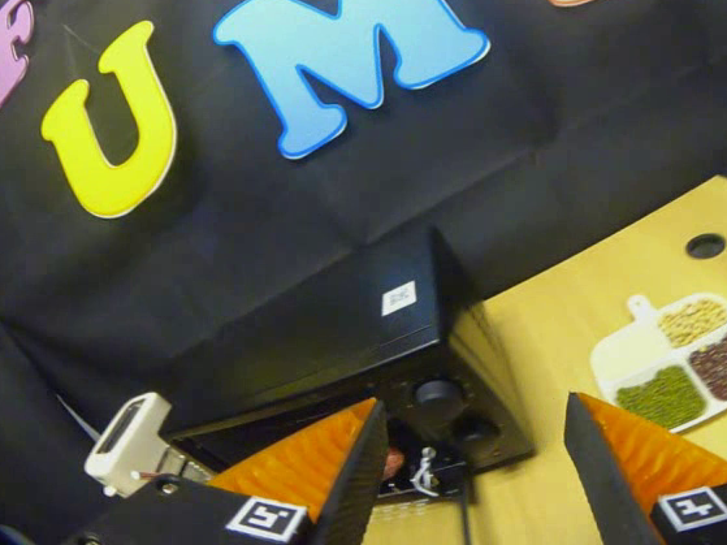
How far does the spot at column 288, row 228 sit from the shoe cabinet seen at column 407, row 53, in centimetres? I'd need a view that shows the shoe cabinet, and this one doesn't.
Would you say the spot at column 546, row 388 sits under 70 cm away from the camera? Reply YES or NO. YES
